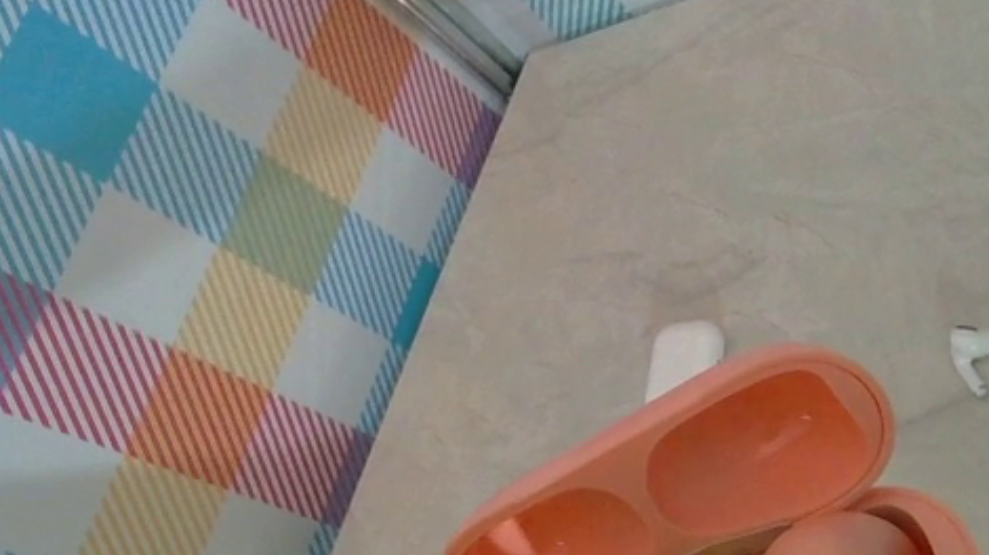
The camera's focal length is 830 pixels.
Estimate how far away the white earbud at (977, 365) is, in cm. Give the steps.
Actual size ≈ 3.0 cm
Edges: (977, 329), (977, 396)
Size in the image = 396 − 329 = 67 px
Depth = focal length × actual size / size in the image = 830 × 3.0 / 67 = 37.2 cm
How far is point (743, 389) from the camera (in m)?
0.094
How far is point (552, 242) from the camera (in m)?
0.628
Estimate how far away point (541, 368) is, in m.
0.578
